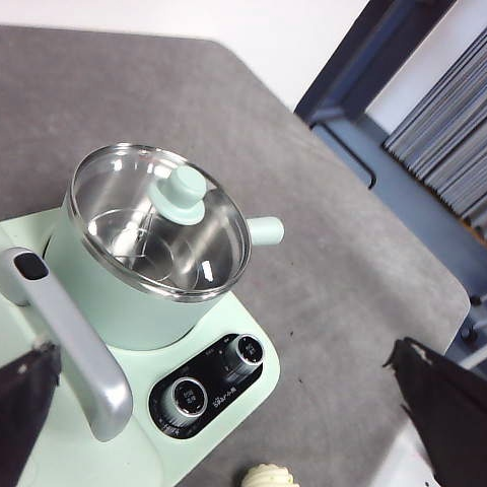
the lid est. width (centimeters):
10.4
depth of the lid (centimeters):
38.4
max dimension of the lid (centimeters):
15.2
